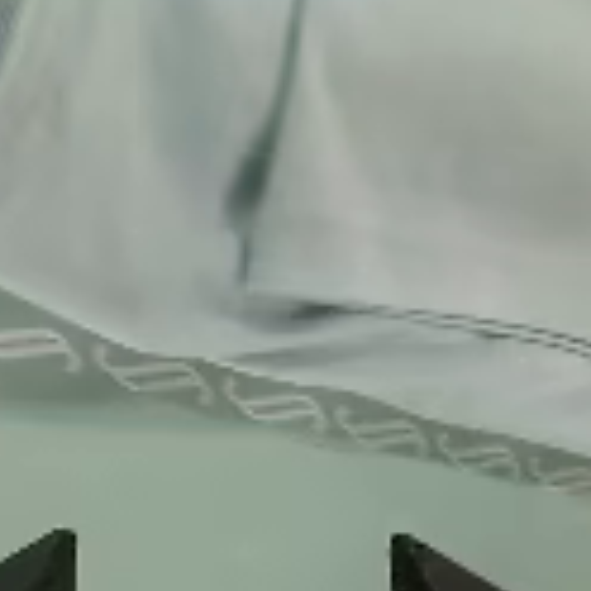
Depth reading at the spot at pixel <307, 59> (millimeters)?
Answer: 285
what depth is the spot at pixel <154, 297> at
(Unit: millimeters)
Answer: 272
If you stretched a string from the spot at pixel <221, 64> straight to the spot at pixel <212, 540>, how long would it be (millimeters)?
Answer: 117
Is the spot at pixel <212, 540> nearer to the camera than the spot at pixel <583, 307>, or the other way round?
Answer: spot at pixel <212, 540>
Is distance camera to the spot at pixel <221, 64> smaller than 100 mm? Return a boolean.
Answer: False
